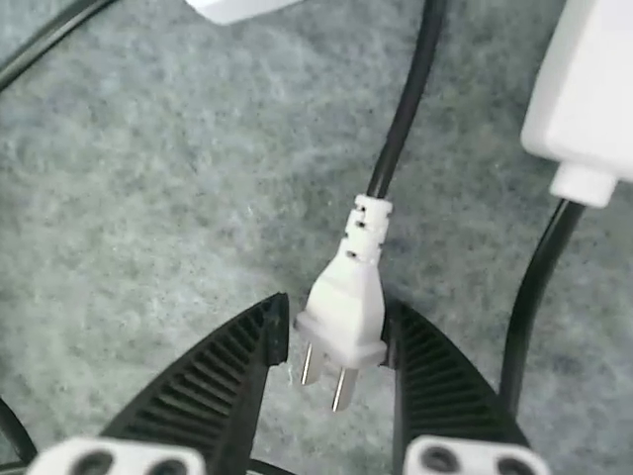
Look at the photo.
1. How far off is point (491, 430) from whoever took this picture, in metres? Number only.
0.082
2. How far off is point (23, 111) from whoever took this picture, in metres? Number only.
0.123
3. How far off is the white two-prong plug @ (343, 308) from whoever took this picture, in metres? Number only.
0.108
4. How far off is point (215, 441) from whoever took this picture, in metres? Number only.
0.079
